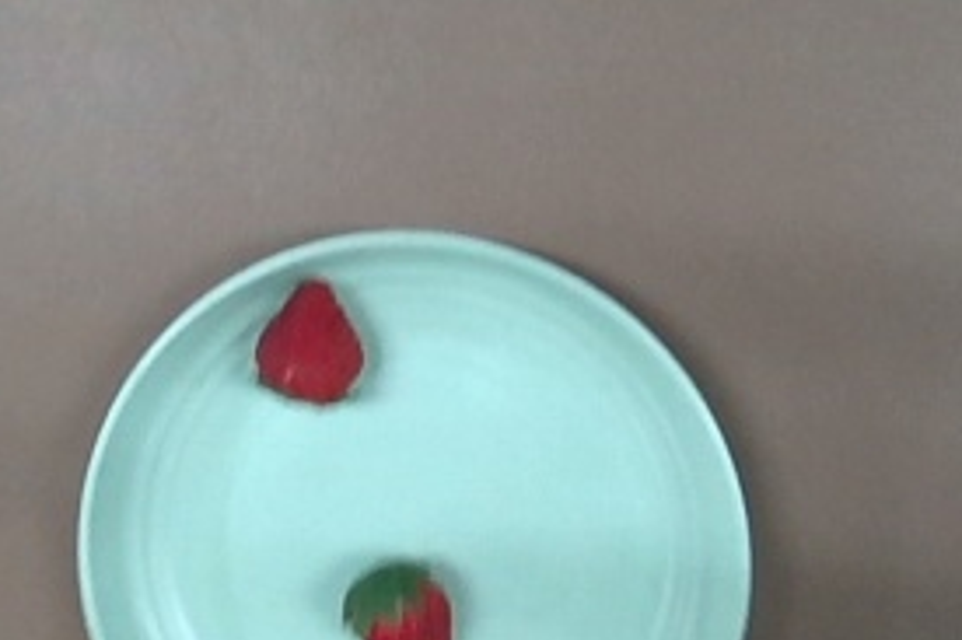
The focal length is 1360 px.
To grasp the strawberry at (x=309, y=354), the gripper must open about 3 cm.
The estimated depth of the strawberry at (x=309, y=354) from the camera is 38 cm.
From the lens, the plate at (x=526, y=445) is about 41 cm away.
